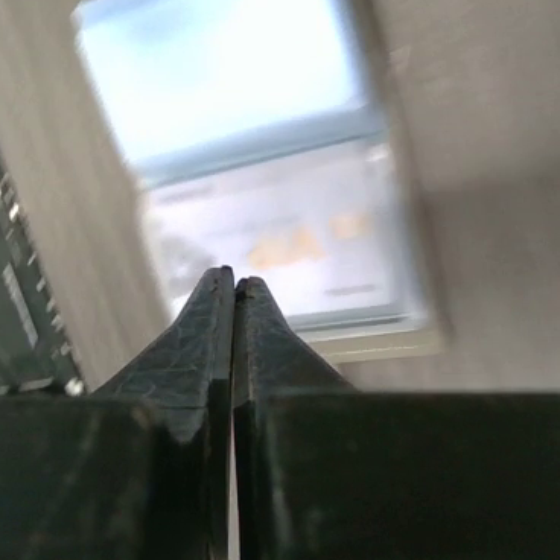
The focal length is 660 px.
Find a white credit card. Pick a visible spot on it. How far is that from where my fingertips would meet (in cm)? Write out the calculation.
Where the fingertips would meet: at (234, 290), depth ≈ 14.9 cm
White credit card: at (285, 218), depth ≈ 22.4 cm
Ahead = object depth − fingertip depth = 22.4 − 14.9 = 7.5 cm
Right of the fingertips ≈ 1.6 cm
Down from the fingertips ≈ -1.5 cm
Total distance = √(ahead² + right² + down²) = √(7.5² + 1.6² + (-1.5)²) = 7.8 cm
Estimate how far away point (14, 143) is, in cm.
28.3
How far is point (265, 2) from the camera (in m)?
0.20
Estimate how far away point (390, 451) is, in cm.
3.3
